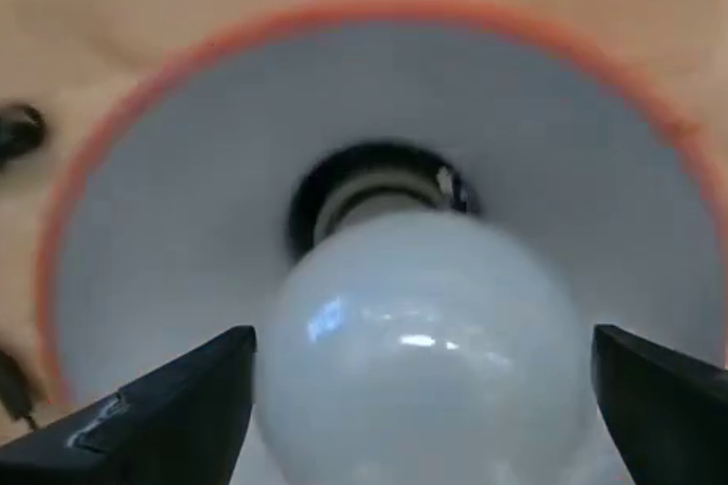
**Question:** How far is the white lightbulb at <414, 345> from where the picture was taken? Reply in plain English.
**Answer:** Maybe 3.8 in.

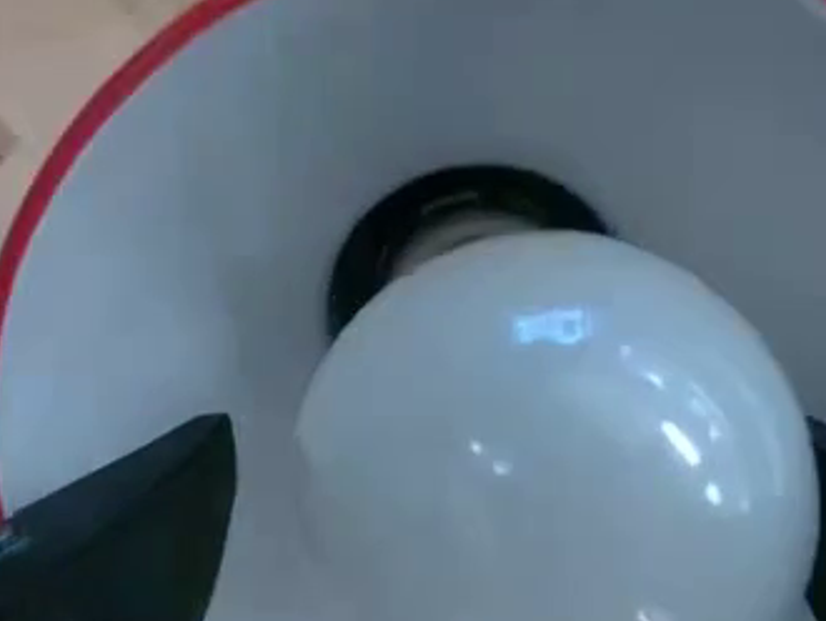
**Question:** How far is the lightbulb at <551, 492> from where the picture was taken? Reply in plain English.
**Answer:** Maybe 3.3 in.

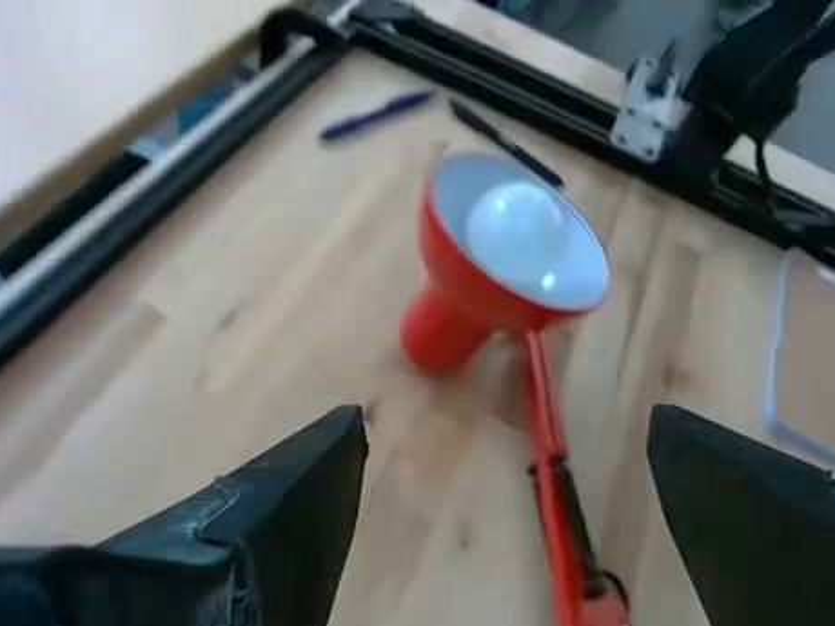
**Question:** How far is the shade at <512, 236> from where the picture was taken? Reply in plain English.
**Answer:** Maybe 12.6 in.

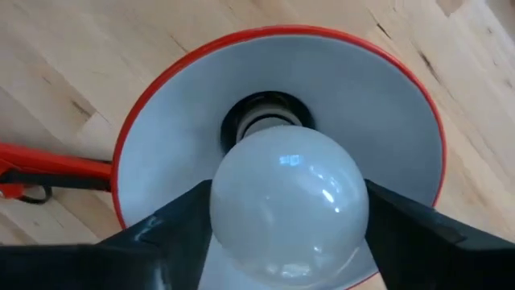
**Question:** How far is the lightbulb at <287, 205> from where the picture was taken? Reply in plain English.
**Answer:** Maybe 3.2 in.

